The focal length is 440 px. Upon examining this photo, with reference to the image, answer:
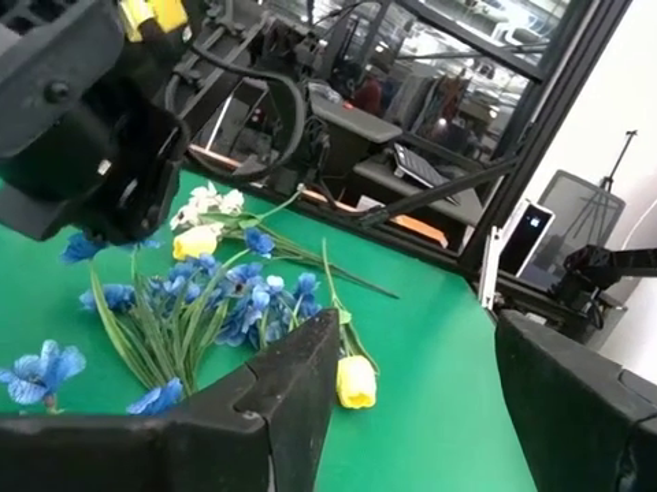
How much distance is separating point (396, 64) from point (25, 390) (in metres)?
3.68

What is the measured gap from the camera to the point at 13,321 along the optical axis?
336 mm

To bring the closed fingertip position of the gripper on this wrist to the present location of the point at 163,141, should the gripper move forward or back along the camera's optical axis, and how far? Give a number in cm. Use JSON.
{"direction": "forward", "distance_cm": 16.8}

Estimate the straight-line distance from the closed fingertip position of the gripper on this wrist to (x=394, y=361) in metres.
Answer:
0.39

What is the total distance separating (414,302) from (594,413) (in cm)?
58.1

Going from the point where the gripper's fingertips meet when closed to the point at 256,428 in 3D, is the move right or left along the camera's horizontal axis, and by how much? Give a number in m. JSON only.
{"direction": "left", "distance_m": 0.030}

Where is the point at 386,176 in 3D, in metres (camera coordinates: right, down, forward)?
(0.148, -0.173, 1.102)

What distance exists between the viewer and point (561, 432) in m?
0.07

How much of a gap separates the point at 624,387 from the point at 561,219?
3.40 metres

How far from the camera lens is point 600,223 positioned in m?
2.97

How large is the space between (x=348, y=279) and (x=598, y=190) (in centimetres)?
300.7

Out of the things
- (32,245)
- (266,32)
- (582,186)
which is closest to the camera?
(266,32)

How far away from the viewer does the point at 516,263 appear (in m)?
2.12

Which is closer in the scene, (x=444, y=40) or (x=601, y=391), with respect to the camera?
(x=601, y=391)

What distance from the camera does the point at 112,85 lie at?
23.8cm

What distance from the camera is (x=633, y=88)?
2.96 metres

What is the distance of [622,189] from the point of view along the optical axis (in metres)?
3.08

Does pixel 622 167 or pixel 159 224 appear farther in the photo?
pixel 622 167

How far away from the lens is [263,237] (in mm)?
451

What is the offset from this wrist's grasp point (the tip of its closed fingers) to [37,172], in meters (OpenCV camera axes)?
(-0.156, -0.054, 0.112)

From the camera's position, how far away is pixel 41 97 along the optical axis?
0.12 m

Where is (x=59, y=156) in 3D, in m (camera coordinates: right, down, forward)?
(-0.124, -0.042, 0.219)

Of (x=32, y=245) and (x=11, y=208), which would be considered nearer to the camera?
(x=11, y=208)

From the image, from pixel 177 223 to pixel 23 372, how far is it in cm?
40.7

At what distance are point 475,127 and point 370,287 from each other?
3.30 m

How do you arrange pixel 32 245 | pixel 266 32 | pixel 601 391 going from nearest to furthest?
1. pixel 601 391
2. pixel 266 32
3. pixel 32 245

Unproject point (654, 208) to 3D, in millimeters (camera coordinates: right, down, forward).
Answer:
(2400, -279, 3012)
